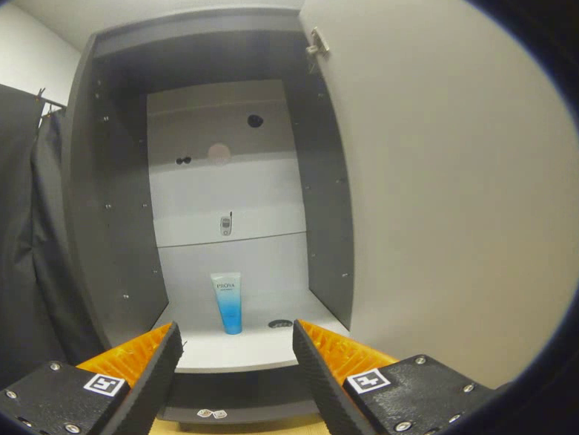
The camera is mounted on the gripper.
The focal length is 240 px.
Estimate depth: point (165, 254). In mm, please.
490 mm.

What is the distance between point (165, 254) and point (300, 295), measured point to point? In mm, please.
328 mm.

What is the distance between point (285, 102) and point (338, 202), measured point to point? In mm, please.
365 mm.

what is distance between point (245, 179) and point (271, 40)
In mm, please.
359 mm.

